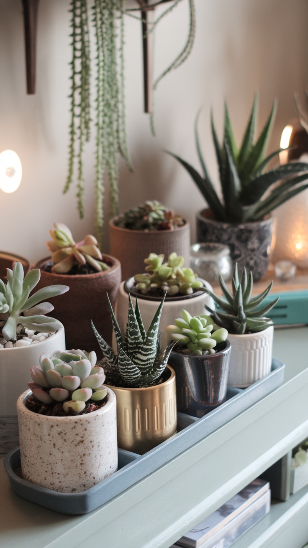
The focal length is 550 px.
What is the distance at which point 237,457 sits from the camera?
0.73 meters

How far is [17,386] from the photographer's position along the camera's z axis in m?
0.63

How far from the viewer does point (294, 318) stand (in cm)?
101

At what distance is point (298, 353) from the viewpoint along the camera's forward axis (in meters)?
0.91

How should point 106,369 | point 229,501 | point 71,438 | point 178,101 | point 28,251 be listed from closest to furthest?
point 71,438 < point 106,369 < point 229,501 < point 28,251 < point 178,101

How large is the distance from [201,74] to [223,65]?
0.28 feet

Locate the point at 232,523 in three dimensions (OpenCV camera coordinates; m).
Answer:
(0.12, 0.37, 0.82)

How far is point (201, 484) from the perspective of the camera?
661mm

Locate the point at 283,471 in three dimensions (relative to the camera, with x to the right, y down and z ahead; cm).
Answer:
(21, 33, 91)

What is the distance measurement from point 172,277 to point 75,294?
0.14 meters

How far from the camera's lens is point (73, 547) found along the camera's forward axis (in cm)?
52

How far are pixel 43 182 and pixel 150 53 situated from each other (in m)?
0.34

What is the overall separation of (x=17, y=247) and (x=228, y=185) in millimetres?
447

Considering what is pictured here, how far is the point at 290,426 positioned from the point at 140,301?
310 mm

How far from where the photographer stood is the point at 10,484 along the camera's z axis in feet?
1.94

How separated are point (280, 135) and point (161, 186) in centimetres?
54

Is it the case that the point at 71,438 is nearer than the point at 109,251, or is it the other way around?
the point at 71,438

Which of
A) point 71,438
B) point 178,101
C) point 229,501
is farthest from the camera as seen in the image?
point 178,101

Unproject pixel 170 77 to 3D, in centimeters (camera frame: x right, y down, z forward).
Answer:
(4, -44, 122)

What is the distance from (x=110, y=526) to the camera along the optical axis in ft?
1.81

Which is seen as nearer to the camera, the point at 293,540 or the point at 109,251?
the point at 293,540

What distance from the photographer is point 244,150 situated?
47.2 inches

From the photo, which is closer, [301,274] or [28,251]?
[28,251]
